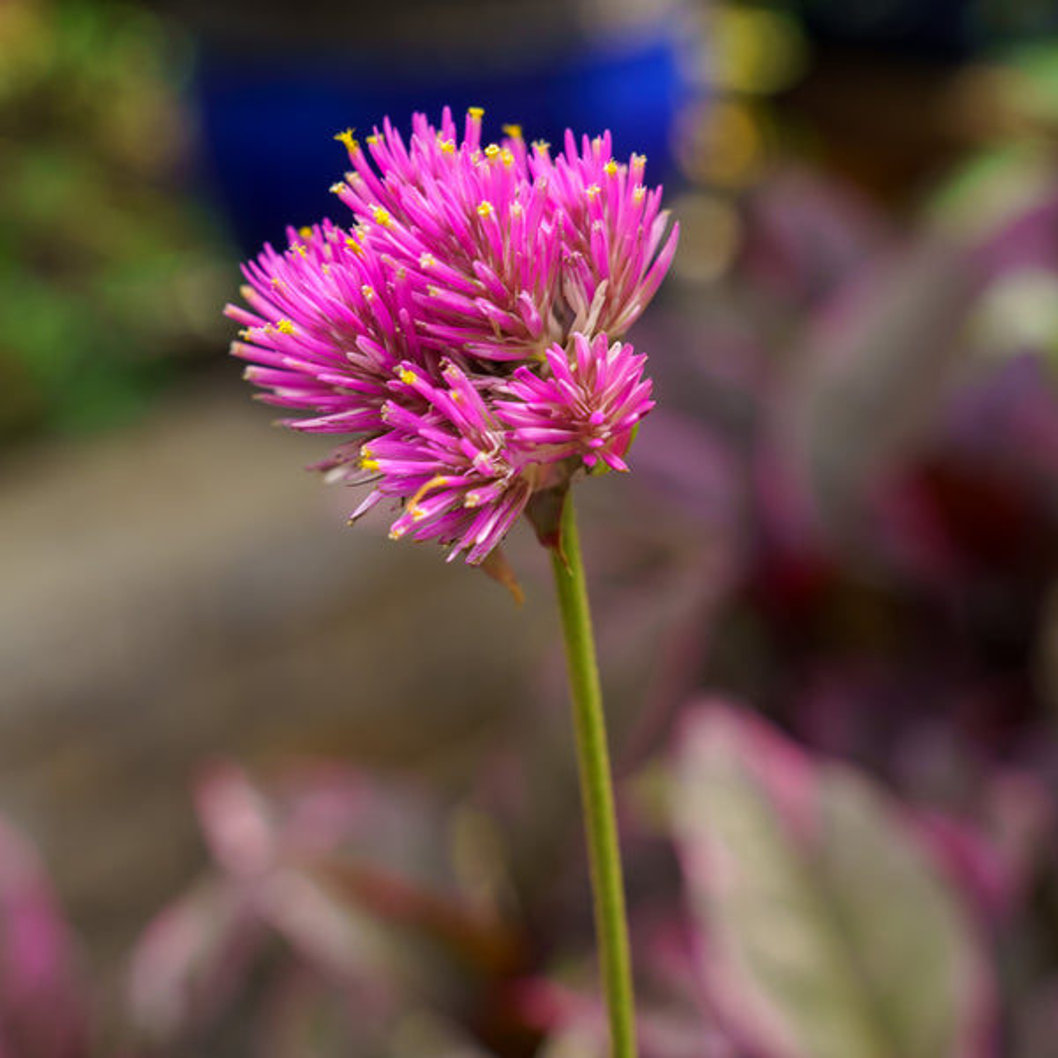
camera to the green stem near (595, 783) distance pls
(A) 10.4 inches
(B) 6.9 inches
B
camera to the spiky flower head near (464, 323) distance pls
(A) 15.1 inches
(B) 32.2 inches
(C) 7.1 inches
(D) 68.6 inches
C
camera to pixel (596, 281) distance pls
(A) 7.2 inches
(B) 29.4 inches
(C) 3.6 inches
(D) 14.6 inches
A
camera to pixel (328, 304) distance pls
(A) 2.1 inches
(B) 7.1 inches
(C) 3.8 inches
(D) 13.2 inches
B
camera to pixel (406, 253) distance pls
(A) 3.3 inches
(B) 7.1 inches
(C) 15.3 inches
B
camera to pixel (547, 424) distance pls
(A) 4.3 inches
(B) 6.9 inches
B
